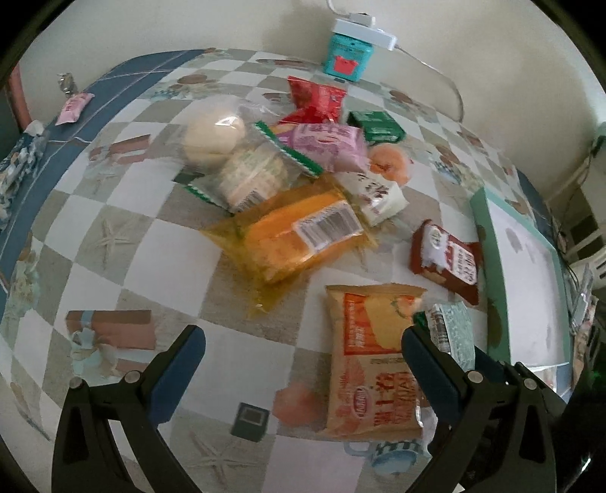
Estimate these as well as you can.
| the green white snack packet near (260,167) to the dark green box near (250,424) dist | 6.8 in |
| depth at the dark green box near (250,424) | 4.6 in |
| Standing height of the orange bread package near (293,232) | 1.6 in |
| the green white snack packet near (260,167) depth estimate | 6.0 in |
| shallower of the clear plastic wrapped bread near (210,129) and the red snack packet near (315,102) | the clear plastic wrapped bread |
